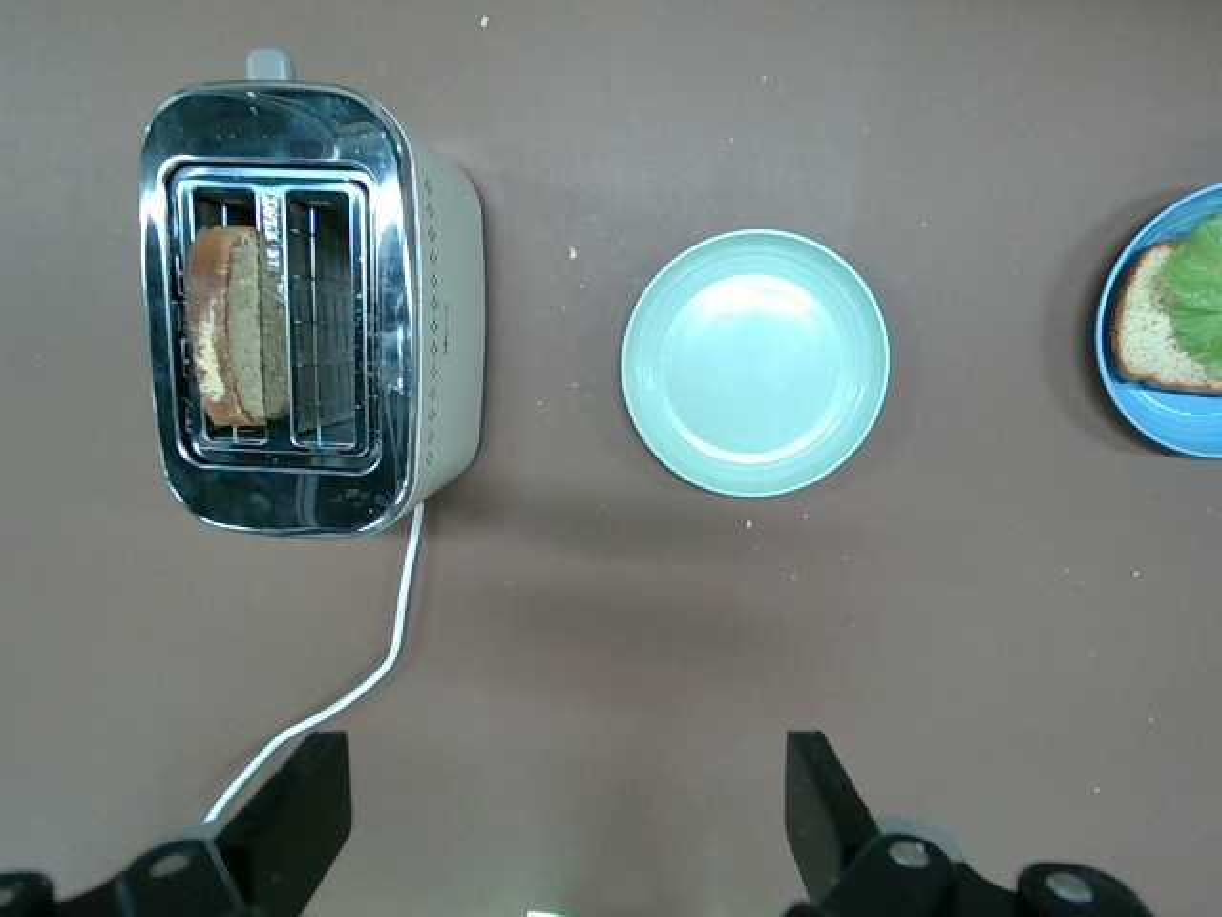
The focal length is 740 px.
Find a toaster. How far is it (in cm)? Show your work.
Position in the image: (367, 220)
Edges: (312, 85), (312, 533)
Apparent size = 533 - 85 = 448 px
True size ≈ 24.2 cm
Depth = focal length · true size / apparent size = 740 · 24.2 / 448 = 40.0 cm
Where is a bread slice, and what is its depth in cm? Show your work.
Position in the image: (1148, 352)
Edges: (1133, 261), (1174, 388)
Apparent size = √((1174 - 1133)² + (388 - 261)²) = 133 px
True size ≈ 10.0 cm
Depth = focal length · true size / apparent size = 740 · 10.0 / 133 = 55.6 cm
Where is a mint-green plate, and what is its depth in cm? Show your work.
Position in the image: (757, 354)
Edges: (623, 362), (888, 362)
Apparent size = 888 - 623 = 265 px
True size ≈ 19.8 cm
Depth = focal length · true size / apparent size = 740 · 19.8 / 265 = 55.3 cm
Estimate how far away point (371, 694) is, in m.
0.643
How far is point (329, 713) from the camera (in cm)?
64.4
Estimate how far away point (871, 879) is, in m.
0.099
